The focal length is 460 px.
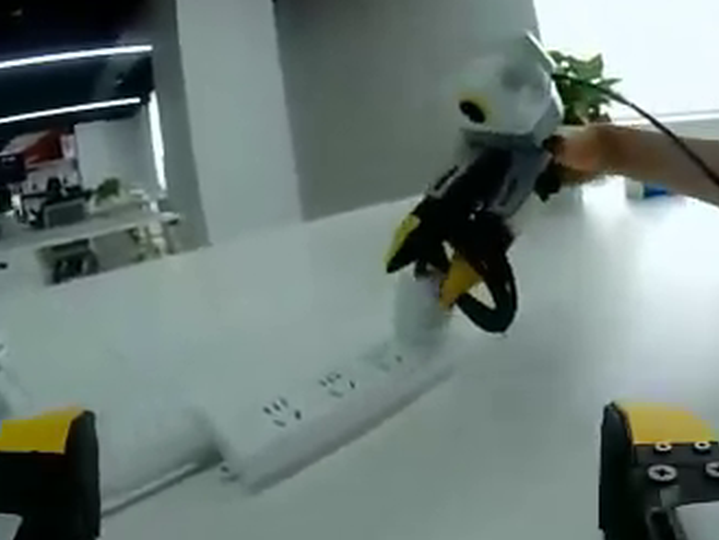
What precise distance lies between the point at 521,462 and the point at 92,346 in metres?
0.48

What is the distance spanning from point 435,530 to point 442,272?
191 millimetres

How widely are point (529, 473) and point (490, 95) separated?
0.813 feet

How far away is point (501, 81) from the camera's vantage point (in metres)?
0.30

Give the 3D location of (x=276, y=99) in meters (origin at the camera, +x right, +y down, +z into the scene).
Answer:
(-0.581, -1.183, 3.042)

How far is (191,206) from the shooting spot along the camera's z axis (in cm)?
295.0

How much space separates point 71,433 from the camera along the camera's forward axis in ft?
0.28

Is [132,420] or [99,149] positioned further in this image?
[99,149]

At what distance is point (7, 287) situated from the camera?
1807 mm

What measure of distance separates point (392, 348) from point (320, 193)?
3791 millimetres

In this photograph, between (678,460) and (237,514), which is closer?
(678,460)

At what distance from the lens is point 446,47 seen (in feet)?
8.54

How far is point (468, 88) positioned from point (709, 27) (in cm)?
213.8

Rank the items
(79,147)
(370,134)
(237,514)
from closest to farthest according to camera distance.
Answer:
(237,514), (370,134), (79,147)

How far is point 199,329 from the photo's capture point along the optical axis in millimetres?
526

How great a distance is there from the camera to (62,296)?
75.9 cm

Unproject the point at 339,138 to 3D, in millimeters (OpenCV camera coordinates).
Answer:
(-156, -1052, 3622)

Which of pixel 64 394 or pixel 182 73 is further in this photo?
pixel 182 73

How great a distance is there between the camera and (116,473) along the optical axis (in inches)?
9.52

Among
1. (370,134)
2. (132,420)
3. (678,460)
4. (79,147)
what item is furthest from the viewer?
(79,147)

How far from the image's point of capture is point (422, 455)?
25.9 centimetres

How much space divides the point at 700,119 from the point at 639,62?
423 mm

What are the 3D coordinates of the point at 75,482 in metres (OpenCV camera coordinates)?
(-0.055, 0.045, 0.073)
